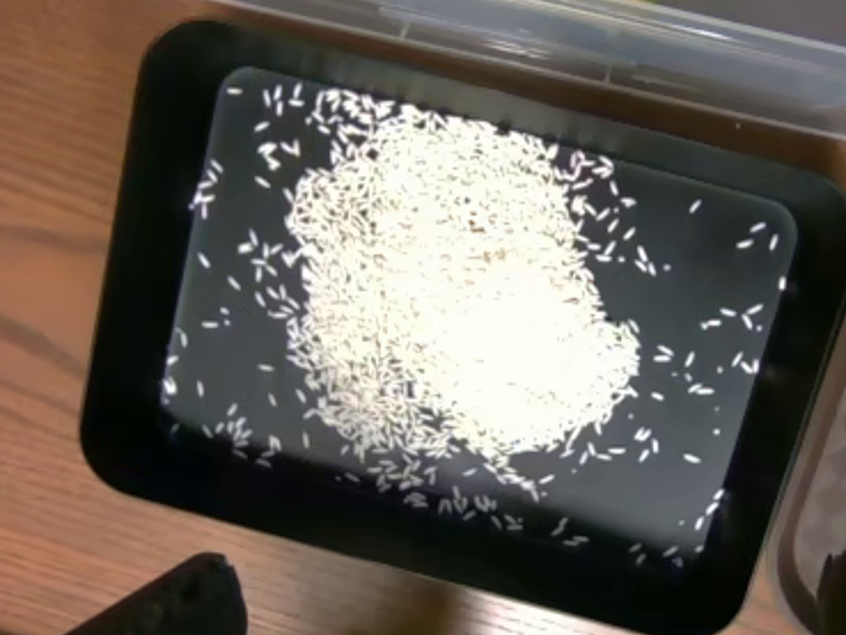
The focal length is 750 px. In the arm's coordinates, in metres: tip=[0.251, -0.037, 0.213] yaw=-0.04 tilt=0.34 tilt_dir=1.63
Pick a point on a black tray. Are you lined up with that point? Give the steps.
Black tray: pixel (294, 494)
Where the gripper would land: (541, 345)
Error right in the picture ≈ -0.109 m
Error up in the picture ≈ -0.069 m
Picture right, in the arm's axes = (cos(yaw), sin(yaw)) = (cos(-0.04), sin(-0.04)) = (0.999, -0.040)
Picture up, in the arm's axes = (-sin(yaw), cos(yaw)) = (0.040, 0.999)
Move = error right * picture right + error up * picture up = -0.109 * (0.999, -0.040) + (-0.069) * (0.040, 0.999) = (-0.112, -0.065) m
New position = tip + move = (0.251, -0.037) + (-0.112, -0.065) = (0.139, -0.102) m
Length of the move = sqrt((-0.112)^2 + (-0.065)^2) = 0.129 m
Lined up (within 0.02 m)? 0.129 >= 0.02, so no
